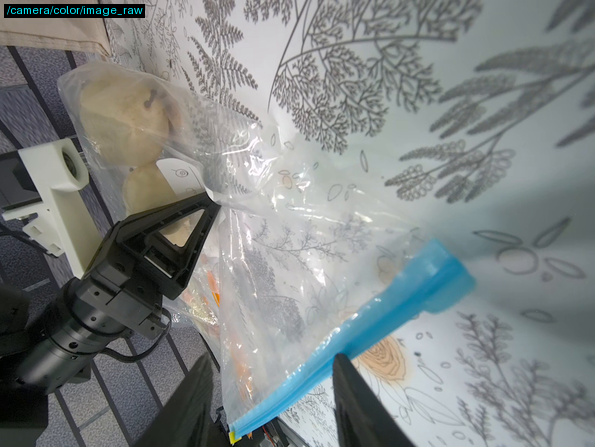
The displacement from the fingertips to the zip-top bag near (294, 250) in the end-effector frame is 1.6 cm right, 0.3 cm up and 7.3 cm forward.
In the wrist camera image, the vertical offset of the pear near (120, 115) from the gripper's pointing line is 7.0 cm up.
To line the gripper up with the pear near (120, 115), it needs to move 12.9 cm left.
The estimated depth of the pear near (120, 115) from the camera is 21.3 cm.
